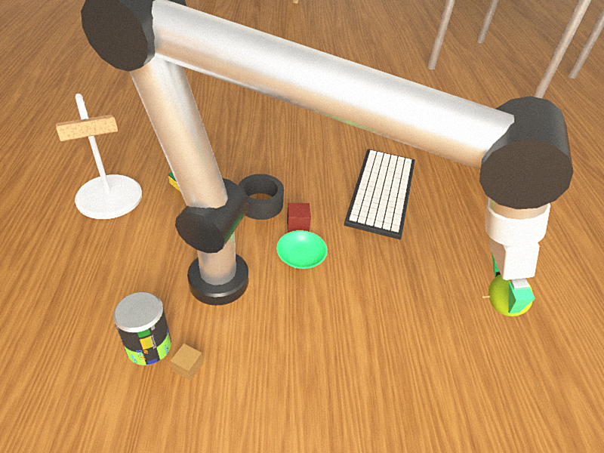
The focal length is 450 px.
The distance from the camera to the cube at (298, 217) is 95.5 centimeters.
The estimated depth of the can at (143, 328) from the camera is 67.2 centimeters.
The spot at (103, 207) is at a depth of 97.2 centimeters.
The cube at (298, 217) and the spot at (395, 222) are 22.5 centimeters apart.
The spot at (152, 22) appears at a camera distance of 51.4 centimeters.
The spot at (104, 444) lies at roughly 65.5 centimeters from the camera.
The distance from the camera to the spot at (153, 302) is 70.3 centimeters.
